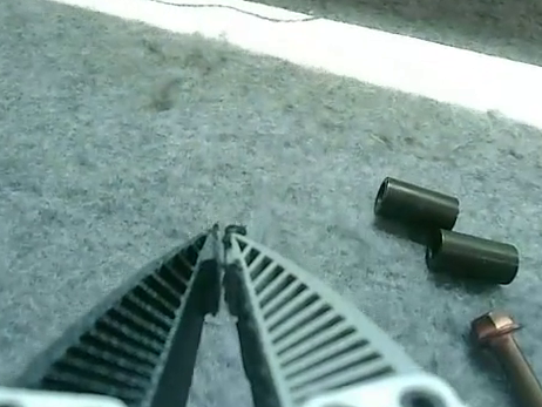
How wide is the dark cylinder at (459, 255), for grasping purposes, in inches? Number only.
0.7
